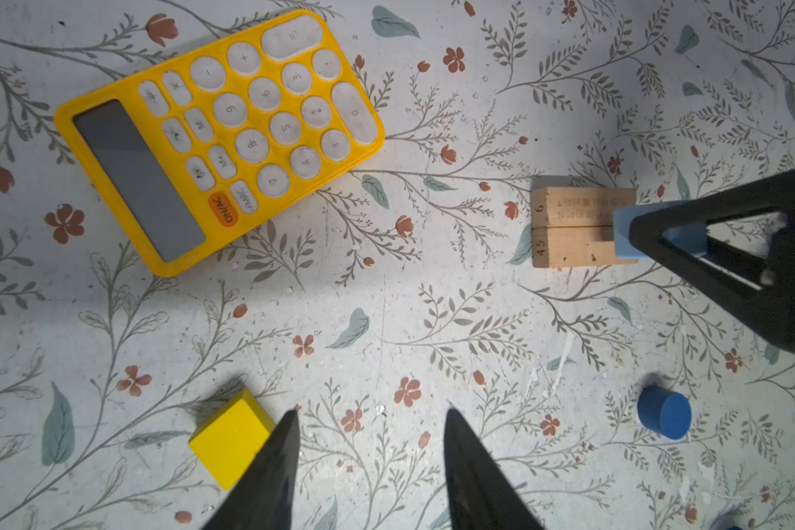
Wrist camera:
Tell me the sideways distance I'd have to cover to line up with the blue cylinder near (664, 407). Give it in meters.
right 0.20

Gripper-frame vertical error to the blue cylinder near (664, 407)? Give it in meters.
down 0.10

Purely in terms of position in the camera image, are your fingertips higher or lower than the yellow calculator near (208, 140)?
lower

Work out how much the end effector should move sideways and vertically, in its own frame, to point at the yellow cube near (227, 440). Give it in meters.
left 0.07, down 0.06

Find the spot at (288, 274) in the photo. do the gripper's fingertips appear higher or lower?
lower

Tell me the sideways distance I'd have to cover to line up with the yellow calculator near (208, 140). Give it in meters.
left 0.08

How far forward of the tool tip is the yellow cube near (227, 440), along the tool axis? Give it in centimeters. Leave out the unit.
4

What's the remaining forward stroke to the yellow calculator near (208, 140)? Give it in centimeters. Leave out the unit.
10

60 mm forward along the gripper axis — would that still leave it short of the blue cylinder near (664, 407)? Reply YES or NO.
YES

